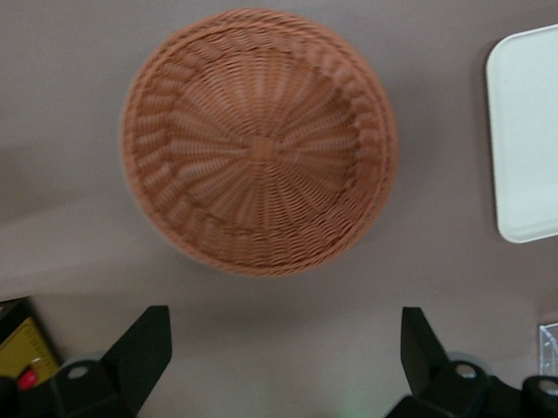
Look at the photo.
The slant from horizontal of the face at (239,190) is 2 degrees.
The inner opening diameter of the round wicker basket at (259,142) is 274 mm.
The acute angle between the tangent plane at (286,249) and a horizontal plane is 57 degrees.
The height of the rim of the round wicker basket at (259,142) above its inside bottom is 48 mm.
